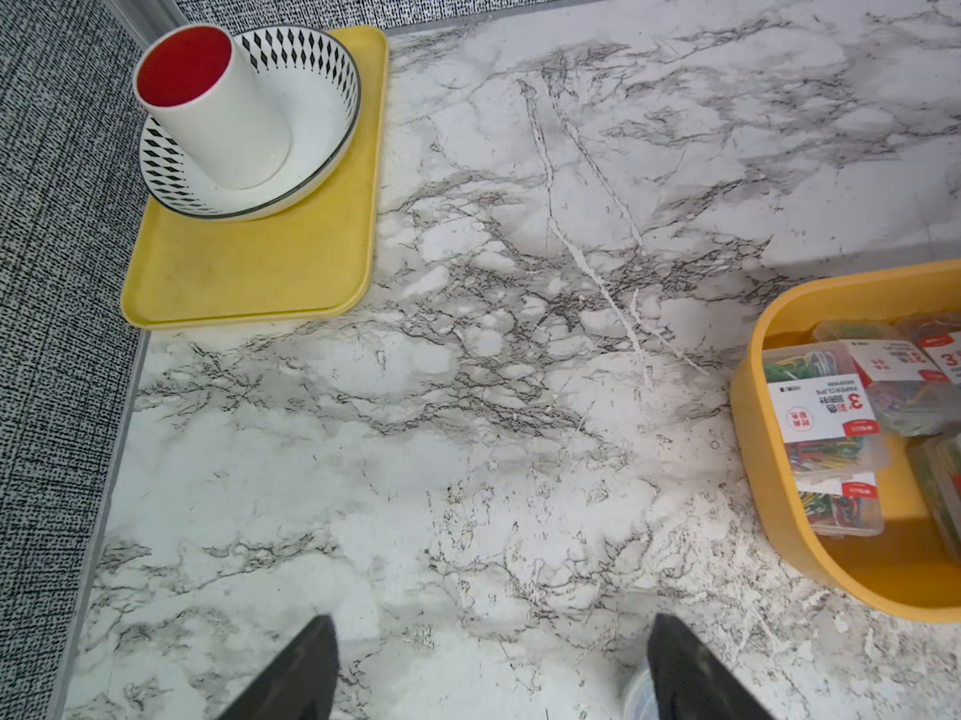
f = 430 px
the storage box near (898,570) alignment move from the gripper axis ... Right: 22.9 centimeters, then down: 10.3 centimeters
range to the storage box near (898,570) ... 23.9 centimeters
